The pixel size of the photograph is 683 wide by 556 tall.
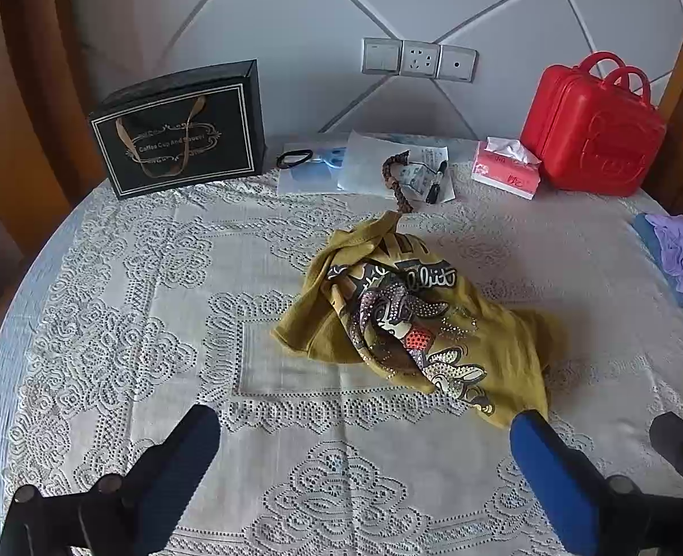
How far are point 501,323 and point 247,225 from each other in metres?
0.363

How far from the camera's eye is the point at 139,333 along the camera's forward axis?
0.378m

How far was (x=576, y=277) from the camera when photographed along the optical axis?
1.453 feet

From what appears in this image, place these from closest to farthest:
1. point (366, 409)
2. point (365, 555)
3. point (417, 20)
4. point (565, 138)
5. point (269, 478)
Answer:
point (365, 555)
point (269, 478)
point (366, 409)
point (565, 138)
point (417, 20)

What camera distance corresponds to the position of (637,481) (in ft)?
0.816

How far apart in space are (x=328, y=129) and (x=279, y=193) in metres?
0.344

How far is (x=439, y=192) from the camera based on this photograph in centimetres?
54.4

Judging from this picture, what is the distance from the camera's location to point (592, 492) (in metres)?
0.057

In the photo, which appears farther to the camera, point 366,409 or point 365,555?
point 366,409

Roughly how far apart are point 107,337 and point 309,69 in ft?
2.105

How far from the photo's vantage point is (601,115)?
16.65 inches

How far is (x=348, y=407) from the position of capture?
13.00 inches

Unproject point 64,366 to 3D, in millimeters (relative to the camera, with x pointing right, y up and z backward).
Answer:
(-368, -105, -343)

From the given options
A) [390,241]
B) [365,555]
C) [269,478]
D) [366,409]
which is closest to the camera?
[365,555]

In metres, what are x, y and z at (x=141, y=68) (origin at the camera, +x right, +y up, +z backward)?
(-0.454, 0.483, -0.593)

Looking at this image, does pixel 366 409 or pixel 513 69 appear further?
pixel 513 69

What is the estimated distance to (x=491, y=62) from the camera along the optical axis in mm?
648

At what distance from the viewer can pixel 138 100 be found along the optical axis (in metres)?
0.418

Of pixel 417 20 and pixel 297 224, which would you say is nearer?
pixel 297 224

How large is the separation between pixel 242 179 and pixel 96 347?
1.156ft

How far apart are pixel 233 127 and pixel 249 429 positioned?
0.427 metres

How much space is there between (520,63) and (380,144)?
438mm

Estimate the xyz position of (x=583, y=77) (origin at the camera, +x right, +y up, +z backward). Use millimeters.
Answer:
(402, 357, -419)
